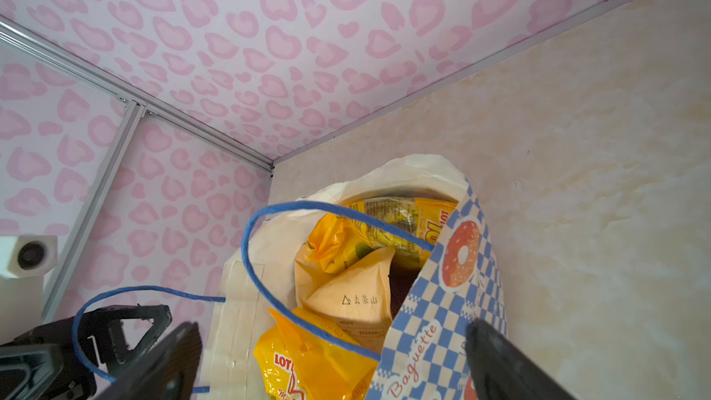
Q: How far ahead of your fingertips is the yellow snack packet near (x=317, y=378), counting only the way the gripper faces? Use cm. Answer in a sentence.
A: The forward distance from the fingertips along the gripper's pointing direction to the yellow snack packet near (x=317, y=378) is 7.2 cm.
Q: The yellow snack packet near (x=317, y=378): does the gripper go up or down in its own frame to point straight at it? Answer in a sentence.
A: For pointing at the yellow snack packet near (x=317, y=378), the required vertical shift in the gripper's frame is down.
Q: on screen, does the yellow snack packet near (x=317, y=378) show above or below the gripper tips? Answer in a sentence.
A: The yellow snack packet near (x=317, y=378) appears below the gripper tips in the 2D image.
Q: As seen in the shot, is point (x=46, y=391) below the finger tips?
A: Yes.
